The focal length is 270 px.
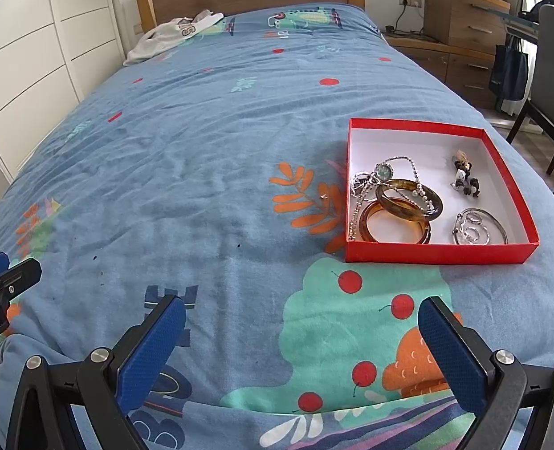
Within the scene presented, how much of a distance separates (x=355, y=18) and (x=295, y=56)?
76.2cm

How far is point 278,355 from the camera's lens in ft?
0.667

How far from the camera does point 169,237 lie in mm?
296

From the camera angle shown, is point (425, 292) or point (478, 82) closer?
point (425, 292)

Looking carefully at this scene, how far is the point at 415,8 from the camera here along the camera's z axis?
4.183ft

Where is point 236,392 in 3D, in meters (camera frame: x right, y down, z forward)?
(-0.036, 0.136, 0.192)

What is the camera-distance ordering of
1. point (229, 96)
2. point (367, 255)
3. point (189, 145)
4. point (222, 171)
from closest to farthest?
1. point (367, 255)
2. point (222, 171)
3. point (189, 145)
4. point (229, 96)

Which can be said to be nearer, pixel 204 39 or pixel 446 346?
pixel 446 346

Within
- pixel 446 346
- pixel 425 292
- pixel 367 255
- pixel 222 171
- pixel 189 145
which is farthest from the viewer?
pixel 189 145

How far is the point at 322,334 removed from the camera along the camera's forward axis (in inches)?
8.05

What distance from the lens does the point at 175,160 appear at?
0.392 meters

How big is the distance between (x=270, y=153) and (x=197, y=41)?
123.8 centimetres

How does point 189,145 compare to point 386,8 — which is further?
point 386,8

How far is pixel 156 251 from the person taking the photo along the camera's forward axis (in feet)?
0.943

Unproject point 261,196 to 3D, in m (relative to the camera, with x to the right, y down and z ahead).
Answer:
(-0.018, -0.032, 0.312)

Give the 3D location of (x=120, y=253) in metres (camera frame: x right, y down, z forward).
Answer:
(-0.192, 0.035, 0.295)

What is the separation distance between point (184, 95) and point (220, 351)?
595mm

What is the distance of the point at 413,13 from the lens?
130.6 centimetres

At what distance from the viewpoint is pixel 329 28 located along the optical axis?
106.4 centimetres

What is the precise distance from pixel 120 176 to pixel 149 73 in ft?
2.493

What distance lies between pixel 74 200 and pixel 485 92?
215.3 cm

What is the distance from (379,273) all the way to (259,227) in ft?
0.422

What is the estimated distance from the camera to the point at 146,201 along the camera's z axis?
0.344 meters
